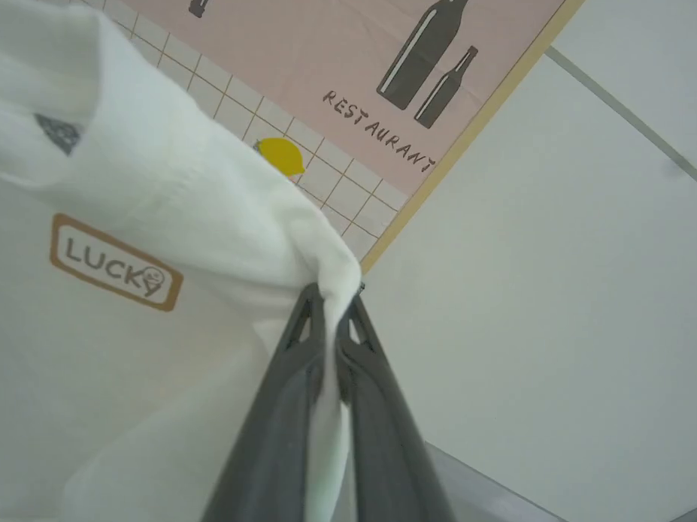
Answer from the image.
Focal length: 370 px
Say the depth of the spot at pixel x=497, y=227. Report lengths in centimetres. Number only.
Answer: 70.5
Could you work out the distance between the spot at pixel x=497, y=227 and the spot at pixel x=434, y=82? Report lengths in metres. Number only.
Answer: 0.337
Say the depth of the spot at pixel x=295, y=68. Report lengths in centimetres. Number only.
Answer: 46.1
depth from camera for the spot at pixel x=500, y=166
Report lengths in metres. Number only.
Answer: 0.657
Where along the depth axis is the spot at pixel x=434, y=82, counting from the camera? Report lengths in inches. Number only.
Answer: 18.2
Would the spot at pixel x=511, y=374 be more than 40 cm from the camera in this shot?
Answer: Yes
